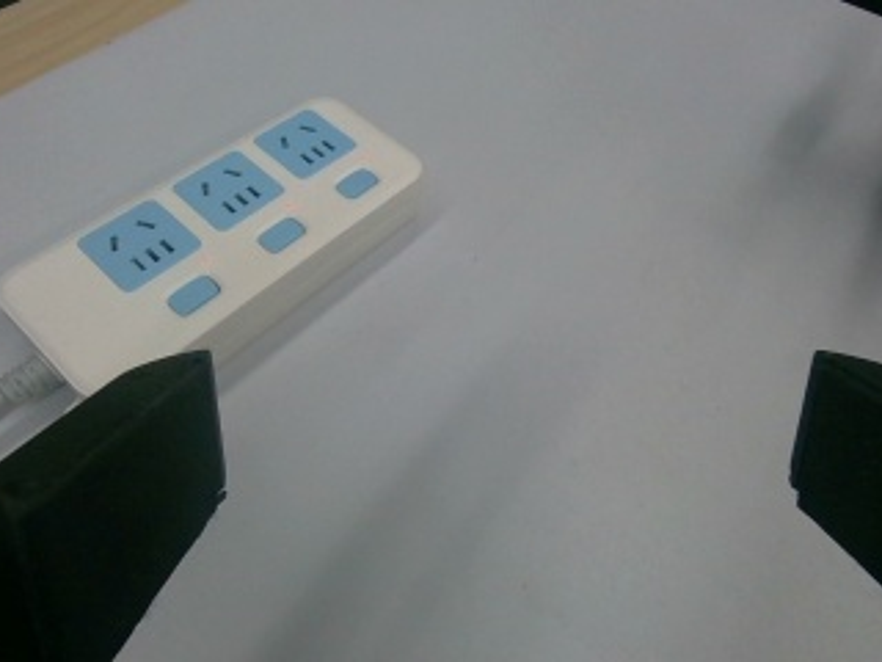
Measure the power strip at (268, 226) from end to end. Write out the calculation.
Physical span ~ 16.6 cm
Edges: (45, 358), (402, 148)
Apparent span = sqrt((402 - 45)**2 + (358 - 148)**2) = 414 px
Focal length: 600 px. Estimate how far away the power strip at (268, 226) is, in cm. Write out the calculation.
Depth = focal length * physical span / apparent span = 600 * 16.6 / 414 = 24.1 cm
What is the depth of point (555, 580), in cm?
21.4
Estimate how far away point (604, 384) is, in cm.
25.9
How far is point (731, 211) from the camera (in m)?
0.324
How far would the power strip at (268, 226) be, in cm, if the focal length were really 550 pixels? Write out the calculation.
Depth = focal length * physical span / apparent span = 550 * 16.6 / 414 = 22.1 cm
